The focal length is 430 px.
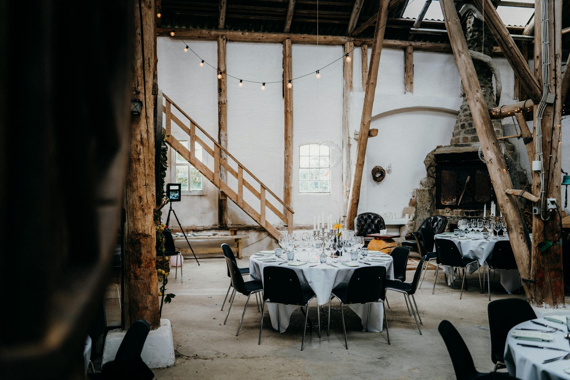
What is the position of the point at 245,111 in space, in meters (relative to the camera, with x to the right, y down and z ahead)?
(-0.95, -1.89, 10.27)

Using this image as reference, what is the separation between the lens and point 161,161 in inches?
186

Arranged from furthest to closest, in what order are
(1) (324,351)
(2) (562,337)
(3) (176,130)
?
(3) (176,130)
(1) (324,351)
(2) (562,337)

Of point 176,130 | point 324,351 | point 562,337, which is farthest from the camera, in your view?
point 176,130

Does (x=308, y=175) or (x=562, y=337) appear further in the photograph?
(x=308, y=175)

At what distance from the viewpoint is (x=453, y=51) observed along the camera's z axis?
219 inches

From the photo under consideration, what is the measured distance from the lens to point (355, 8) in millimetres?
10148

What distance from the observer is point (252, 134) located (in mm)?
10289

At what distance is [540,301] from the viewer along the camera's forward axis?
488 centimetres

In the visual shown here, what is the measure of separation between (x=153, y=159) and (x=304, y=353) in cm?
233

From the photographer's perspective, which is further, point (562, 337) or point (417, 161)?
point (417, 161)

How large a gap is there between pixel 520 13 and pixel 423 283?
8.08 m

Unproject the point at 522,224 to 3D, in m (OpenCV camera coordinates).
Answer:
(2.80, 0.40, 5.04)

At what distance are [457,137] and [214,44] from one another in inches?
248

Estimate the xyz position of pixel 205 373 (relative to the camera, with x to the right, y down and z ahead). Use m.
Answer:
(-0.69, 1.59, 3.70)

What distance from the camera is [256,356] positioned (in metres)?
4.05

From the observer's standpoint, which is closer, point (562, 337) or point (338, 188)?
point (562, 337)

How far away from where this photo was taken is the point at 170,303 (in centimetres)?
579

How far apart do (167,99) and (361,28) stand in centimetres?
500

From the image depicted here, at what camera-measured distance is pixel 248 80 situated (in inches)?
406

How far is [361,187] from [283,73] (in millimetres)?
3368

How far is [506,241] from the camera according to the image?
19.6 ft

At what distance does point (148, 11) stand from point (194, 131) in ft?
18.2
